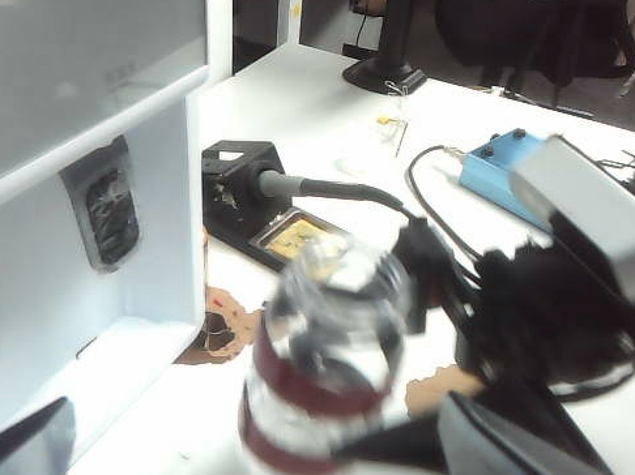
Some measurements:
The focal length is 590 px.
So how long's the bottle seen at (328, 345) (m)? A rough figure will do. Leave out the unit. 0.10
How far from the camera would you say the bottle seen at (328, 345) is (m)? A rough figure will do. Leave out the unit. 0.22
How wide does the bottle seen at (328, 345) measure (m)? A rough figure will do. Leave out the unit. 0.06
